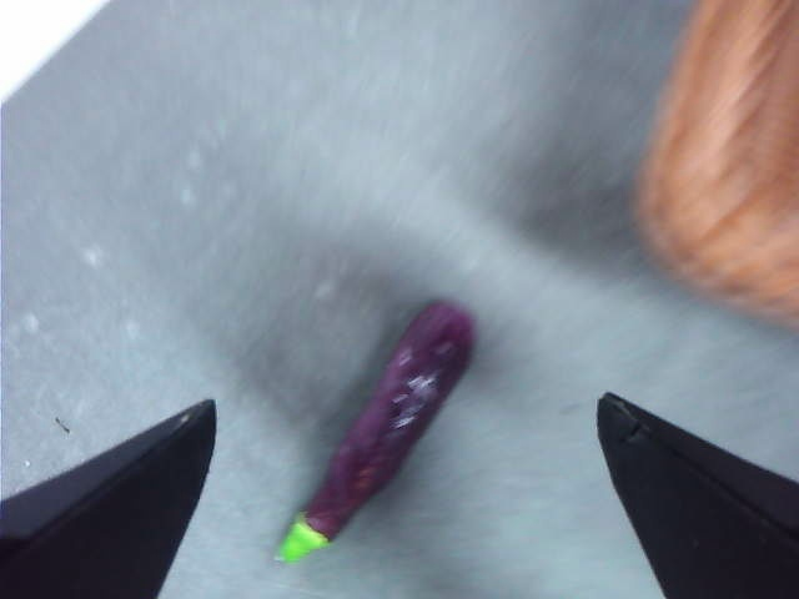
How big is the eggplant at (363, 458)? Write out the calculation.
Physical size ≈ 17.6 cm
Edge pixels: (298, 559), (463, 308)
Size in pixels = √((463 − 298)² + (559 − 308)²) = 300 px
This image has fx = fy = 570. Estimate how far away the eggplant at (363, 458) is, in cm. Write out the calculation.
Distance = focal length × physical size / size in pixels = 570 × 17.6 / 300 = 33.4 cm
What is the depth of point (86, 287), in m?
0.433
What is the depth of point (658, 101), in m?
0.376
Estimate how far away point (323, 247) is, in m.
0.399
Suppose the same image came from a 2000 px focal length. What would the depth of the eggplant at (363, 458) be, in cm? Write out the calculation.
Distance = focal length × physical size / size in pixels = 2000 × 17.6 / 300 = 117.3 cm
